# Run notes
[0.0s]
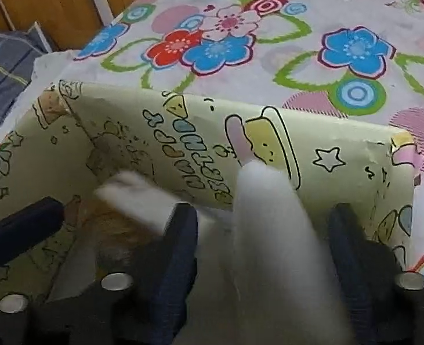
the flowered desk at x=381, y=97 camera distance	267 mm.
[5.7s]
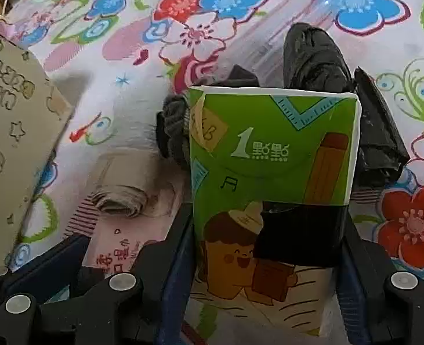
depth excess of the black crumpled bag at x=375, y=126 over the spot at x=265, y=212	28 mm.
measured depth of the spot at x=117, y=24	340 mm.
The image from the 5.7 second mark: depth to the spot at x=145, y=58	280 mm.
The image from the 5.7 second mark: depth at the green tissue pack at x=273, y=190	97 mm.
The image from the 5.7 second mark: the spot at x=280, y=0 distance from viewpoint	268 mm.
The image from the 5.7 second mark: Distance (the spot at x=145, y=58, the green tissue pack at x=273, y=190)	219 mm.
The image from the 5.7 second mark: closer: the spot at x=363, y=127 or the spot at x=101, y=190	The spot at x=363, y=127.
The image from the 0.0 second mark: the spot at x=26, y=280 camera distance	191 mm.
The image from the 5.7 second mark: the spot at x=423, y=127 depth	160 mm.
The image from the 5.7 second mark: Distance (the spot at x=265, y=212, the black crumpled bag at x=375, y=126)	62 mm.
